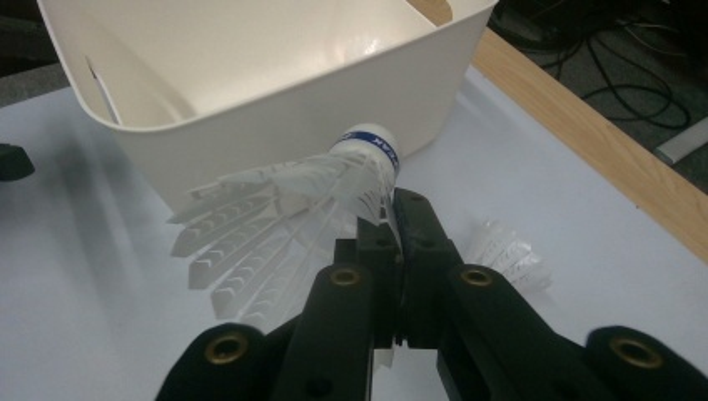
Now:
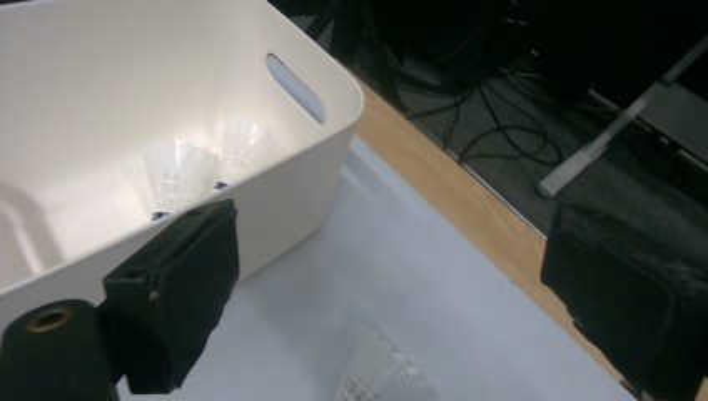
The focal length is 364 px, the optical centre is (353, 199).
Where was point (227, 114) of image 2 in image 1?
[346, 37]
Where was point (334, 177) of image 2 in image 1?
[460, 77]
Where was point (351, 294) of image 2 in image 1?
[464, 203]
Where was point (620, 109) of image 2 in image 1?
out of view
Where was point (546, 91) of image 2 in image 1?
[676, 43]
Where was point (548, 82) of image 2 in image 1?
[680, 33]
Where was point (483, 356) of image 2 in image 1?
[602, 272]
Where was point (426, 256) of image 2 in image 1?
[541, 175]
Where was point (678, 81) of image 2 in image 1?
out of view
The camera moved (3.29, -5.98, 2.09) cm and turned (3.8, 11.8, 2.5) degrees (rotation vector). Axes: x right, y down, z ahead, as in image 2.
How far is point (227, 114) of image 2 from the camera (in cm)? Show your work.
In image 1: (346, 37)
Lens distortion: small
With the camera's turn undone = (346, 37) rotated by (-3.8, -11.8, -2.5) degrees = (264, 63)
Parallax in y = 63 - 114 = -51 px
Pixels from centre = 63 - 199 = -136 px
Depth = (focal length * move down - pixels from centre * move ahead) / parallax = (364 * (-5.98) - (-136) * 2.09) / (-51) = (-2176.72 - (-284.24)) / (-51) = -1892.48 / (-51) = 37.1 cm
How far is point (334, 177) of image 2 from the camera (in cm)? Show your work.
In image 1: (460, 77)
Lens distortion: small
With the camera's turn undone = (460, 77) rotated by (-3.8, -11.8, -2.5) degrees = (376, 105)
Parallax in y = 105 - 177 = -72 px
Pixels from centre = 105 - 199 = -94 px
Depth = (focal length * move down - pixels from centre * move ahead) / parallax = (364 * (-5.98) - (-94) * 2.09) / (-72) = (-2176.72 - (-196.46)) / (-72) = -1980.26 / (-72) = 27.5 cm
